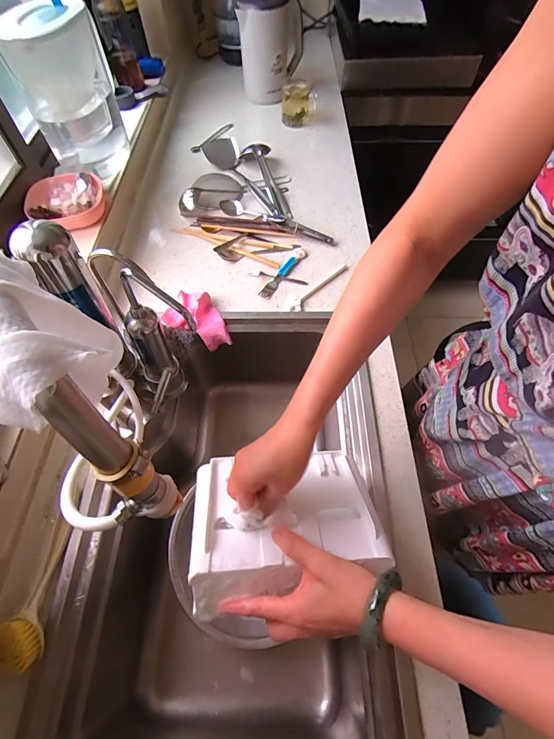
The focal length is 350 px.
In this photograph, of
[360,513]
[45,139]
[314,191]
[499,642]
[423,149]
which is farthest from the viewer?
[423,149]

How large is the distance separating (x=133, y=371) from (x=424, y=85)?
1276mm

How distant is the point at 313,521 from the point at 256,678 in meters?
0.407

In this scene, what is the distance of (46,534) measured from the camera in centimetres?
48.7

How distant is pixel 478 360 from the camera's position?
17.91 inches

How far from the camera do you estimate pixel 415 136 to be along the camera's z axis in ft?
4.307

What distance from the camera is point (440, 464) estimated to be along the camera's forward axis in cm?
53.6

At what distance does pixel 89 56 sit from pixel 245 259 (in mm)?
482

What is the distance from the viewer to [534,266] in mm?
279

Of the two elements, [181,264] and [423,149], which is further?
[423,149]

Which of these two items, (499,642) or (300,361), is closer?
(499,642)

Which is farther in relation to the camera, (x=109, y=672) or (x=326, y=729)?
(x=109, y=672)

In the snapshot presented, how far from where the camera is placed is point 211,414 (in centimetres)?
80.5

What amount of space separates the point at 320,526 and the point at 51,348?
324 mm

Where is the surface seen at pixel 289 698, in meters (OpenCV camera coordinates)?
(0.019, 0.524, 0.569)

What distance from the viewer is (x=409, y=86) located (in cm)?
110.9

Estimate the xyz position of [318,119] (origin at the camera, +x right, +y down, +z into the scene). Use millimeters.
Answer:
(126, -768, 1058)

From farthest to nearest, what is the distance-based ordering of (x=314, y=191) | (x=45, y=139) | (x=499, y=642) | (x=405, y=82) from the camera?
(x=405, y=82) > (x=314, y=191) > (x=45, y=139) > (x=499, y=642)

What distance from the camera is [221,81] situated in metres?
1.189

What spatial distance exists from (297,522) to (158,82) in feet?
4.041

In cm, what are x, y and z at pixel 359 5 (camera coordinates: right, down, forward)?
(28.8, -128.6, 121.4)

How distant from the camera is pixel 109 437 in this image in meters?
0.222

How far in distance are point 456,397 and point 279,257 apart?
457 mm
